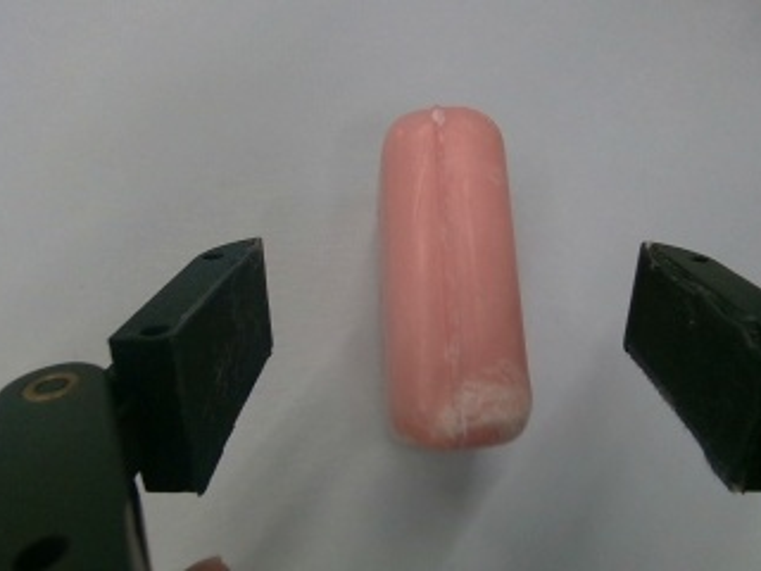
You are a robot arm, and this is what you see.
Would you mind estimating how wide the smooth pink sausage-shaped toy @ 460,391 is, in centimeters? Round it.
Just about 3 centimeters.
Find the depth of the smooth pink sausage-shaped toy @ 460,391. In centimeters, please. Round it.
Depth: 10 centimeters.
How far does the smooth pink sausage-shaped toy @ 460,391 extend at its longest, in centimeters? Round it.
close to 7 centimeters
